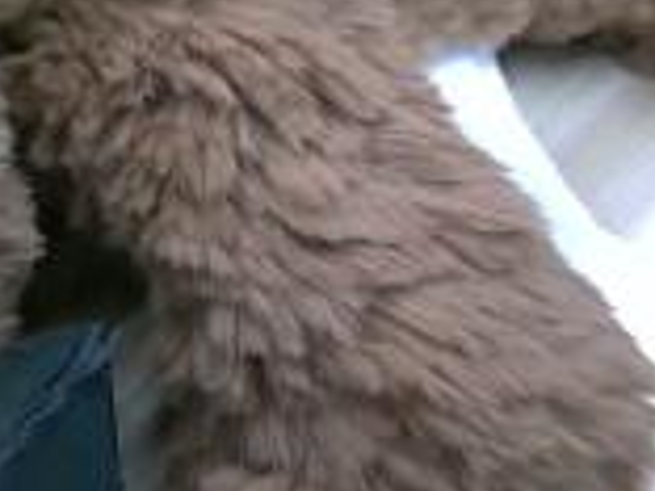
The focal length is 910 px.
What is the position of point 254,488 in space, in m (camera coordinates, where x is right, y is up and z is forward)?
(-0.009, -0.028, 0.104)

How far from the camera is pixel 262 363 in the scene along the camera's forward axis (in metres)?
0.104

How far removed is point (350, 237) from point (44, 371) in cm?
3.8

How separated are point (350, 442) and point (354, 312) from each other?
0.59 inches

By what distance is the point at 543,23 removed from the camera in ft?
0.625

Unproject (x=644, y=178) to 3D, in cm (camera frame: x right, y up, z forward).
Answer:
(6.3, 1.3, 18.2)

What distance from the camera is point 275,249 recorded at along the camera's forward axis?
106mm

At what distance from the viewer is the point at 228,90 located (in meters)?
0.113

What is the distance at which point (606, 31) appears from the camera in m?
0.202

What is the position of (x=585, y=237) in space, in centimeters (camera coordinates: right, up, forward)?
(4.9, 0.1, 17.1)

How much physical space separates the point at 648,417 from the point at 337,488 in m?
0.037

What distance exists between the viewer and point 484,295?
0.348 ft

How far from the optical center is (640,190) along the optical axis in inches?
7.07

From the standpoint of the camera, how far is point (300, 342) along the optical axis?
0.103m

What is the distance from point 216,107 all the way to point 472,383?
0.045 meters

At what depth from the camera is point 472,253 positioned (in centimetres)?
10.8
